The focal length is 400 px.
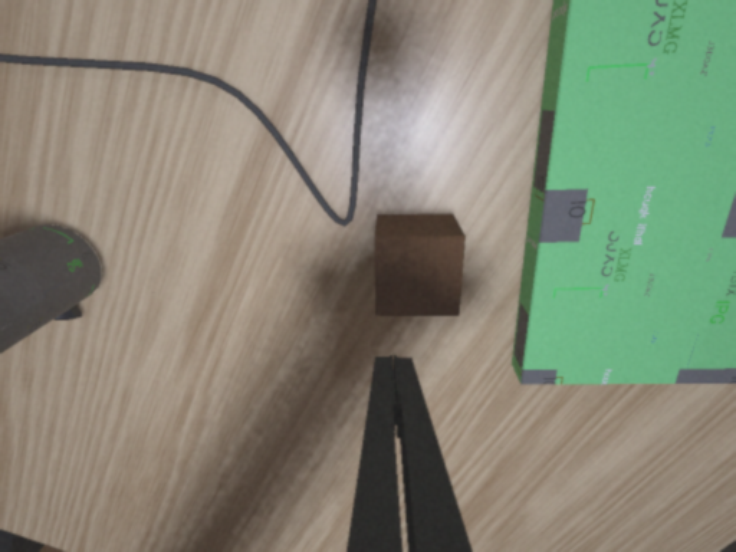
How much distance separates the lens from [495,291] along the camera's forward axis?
0.261m

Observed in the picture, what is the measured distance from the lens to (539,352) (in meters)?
0.251

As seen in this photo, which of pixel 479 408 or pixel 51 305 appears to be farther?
pixel 479 408

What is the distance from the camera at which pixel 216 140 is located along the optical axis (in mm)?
232

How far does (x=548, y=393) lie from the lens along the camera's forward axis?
0.292m

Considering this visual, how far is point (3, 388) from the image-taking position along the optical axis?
1.039 feet

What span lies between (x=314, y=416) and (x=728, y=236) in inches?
11.19

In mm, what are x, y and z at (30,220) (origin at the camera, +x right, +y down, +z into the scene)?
(-216, -35, 258)

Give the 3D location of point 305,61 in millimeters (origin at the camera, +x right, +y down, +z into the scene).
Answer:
(-33, -114, 214)

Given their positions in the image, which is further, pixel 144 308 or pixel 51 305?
pixel 144 308

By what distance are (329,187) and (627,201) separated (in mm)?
162

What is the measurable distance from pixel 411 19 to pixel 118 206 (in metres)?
0.203

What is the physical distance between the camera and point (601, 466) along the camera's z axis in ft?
1.040

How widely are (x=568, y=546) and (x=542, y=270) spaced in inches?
11.22

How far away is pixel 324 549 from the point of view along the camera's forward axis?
376 mm

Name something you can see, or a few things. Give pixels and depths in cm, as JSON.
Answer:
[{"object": "cube", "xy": [419, 265], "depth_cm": 20.8}]

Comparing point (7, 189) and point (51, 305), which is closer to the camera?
point (51, 305)

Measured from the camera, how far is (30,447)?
13.45 inches
